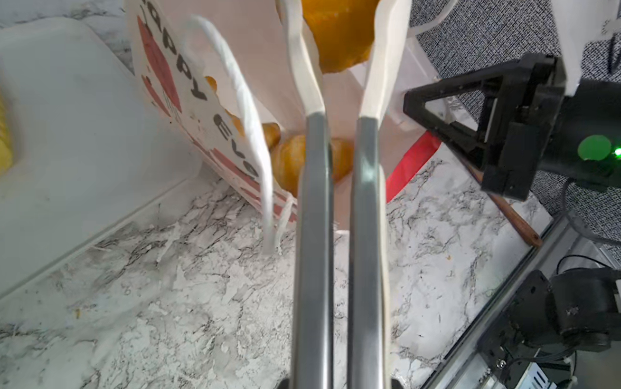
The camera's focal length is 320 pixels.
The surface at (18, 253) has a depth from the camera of 32.1 cm.
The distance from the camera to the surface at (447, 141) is 23.0 cm.
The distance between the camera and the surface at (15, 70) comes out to 39.8 cm.
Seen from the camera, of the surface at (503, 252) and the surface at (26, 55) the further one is the surface at (503, 252).
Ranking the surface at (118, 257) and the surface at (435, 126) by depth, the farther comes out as the surface at (118, 257).
